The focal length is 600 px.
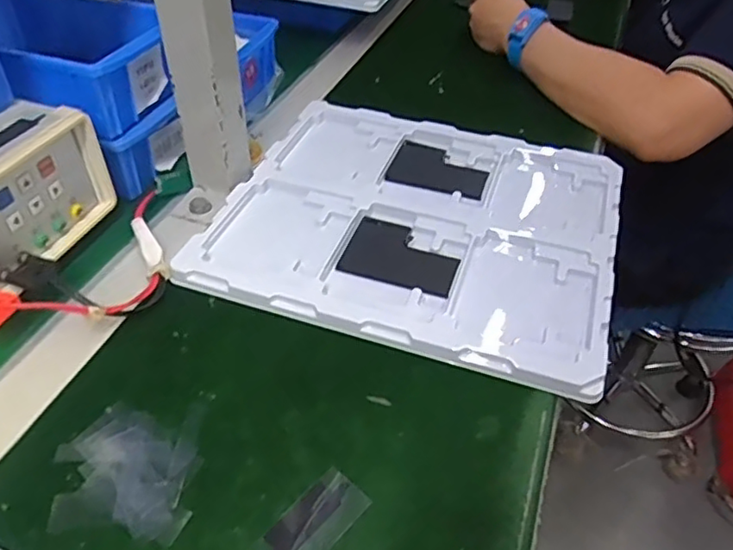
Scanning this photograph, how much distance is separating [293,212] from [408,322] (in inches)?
6.21

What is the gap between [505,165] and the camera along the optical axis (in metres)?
0.563

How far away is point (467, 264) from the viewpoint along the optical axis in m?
0.471

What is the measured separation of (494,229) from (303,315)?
0.577 ft

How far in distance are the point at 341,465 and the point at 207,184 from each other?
287 mm

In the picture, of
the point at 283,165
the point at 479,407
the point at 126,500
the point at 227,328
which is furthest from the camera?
the point at 283,165

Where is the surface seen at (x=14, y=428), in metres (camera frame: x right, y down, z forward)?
(-0.215, 0.094, 0.368)

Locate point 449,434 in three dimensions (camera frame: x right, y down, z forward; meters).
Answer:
(0.052, 0.099, 0.375)

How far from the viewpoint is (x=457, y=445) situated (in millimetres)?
369

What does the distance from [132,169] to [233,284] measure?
5.99 inches

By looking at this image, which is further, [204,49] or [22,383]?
[204,49]

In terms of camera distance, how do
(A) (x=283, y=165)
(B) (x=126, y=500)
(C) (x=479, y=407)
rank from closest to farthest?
(B) (x=126, y=500) → (C) (x=479, y=407) → (A) (x=283, y=165)

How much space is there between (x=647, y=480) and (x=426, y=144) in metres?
0.858

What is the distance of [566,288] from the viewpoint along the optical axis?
46.1 cm

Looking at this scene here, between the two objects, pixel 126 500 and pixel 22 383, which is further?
pixel 22 383

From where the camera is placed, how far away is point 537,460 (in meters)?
0.363

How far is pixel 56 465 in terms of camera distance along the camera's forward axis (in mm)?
352

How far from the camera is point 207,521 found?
1.092 feet

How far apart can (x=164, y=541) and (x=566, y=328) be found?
290 millimetres

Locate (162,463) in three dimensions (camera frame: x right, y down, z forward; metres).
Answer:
(-0.120, 0.111, 0.355)

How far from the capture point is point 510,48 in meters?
0.701

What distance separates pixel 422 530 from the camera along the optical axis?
0.330 metres
